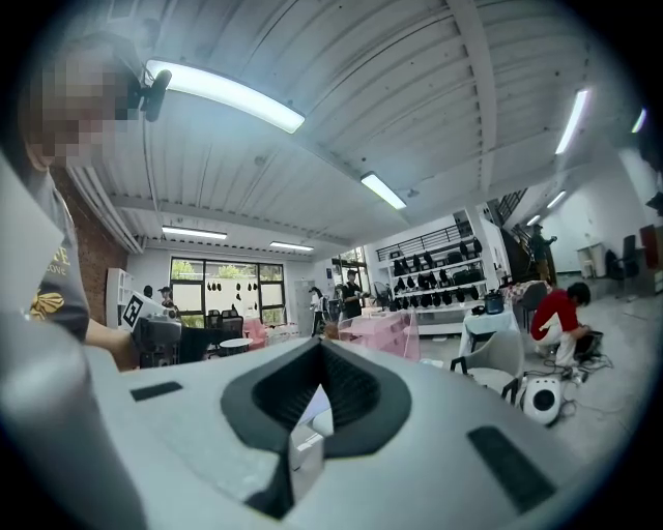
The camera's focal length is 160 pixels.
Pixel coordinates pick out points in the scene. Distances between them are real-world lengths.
The estimated distance from point 322,186 to point 293,189 is 0.46 m.
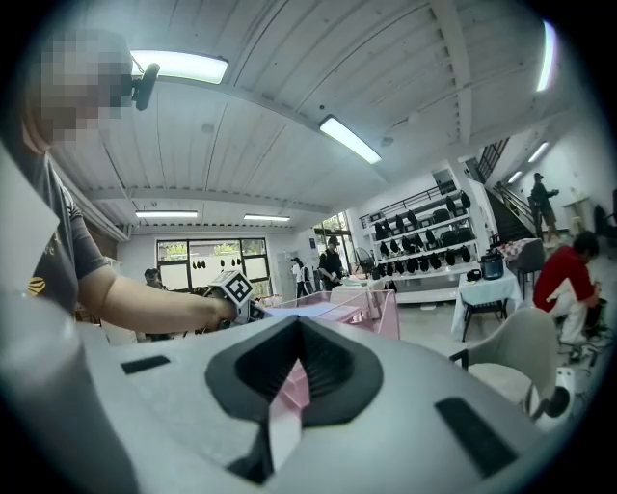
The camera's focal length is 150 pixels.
The estimated distance from point 360,325 to point 194,247 is 4.87 m.
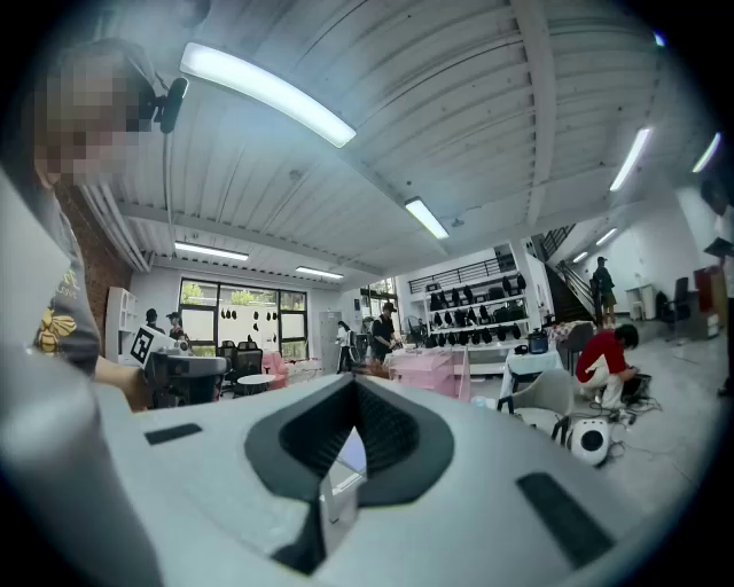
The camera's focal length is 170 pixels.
The estimated distance from point 335,182 to point 478,300 is 3.23 m.
